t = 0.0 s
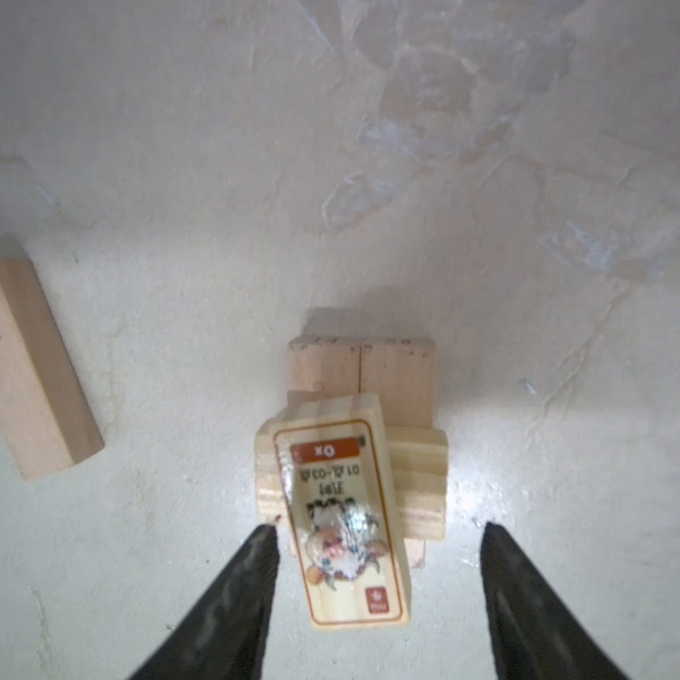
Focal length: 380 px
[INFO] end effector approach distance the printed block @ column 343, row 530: 0.9 centimeters
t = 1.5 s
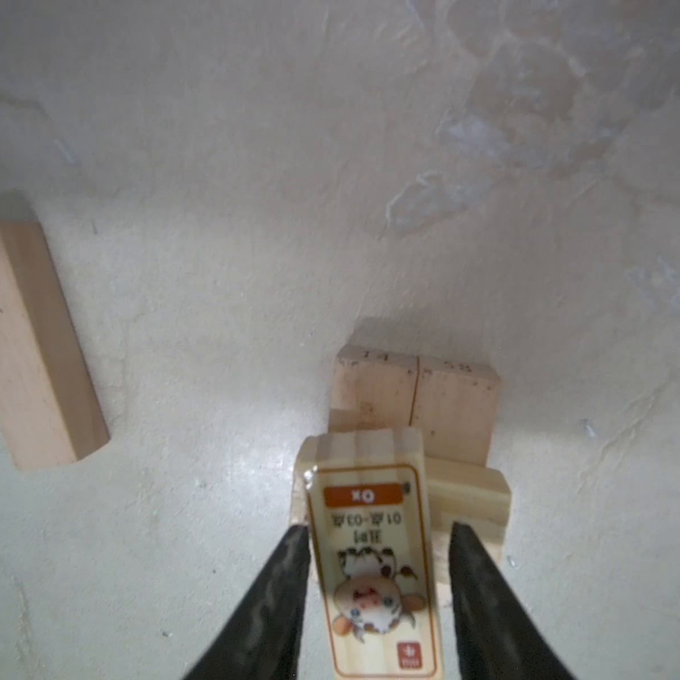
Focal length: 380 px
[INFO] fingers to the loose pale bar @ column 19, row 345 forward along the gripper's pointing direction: 4.7 centimeters
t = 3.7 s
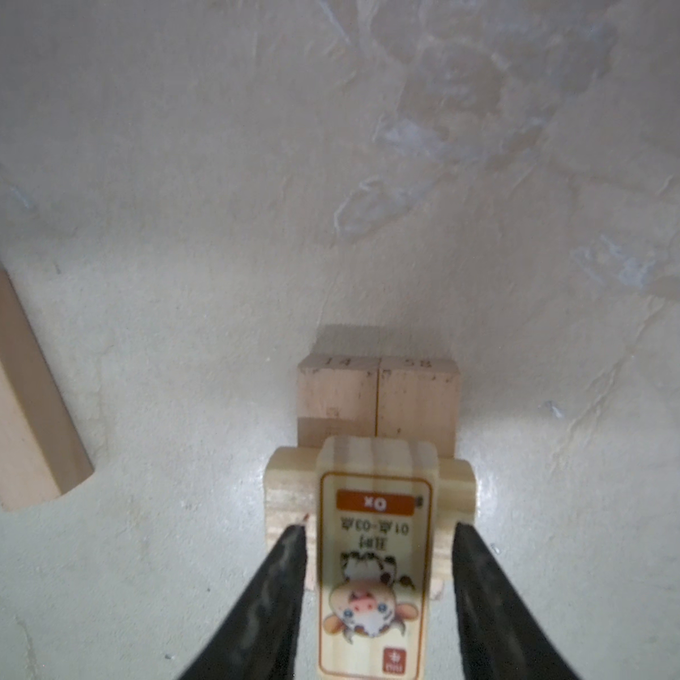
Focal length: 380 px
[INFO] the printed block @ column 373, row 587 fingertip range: 0.9 centimeters
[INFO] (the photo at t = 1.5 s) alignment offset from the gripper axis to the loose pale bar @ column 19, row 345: 11.3 centimeters to the left and 3.0 centimeters up
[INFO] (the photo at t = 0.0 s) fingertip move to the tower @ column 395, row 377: 0.6 centimeters to the right, 1.9 centimeters up and 4.4 centimeters forward
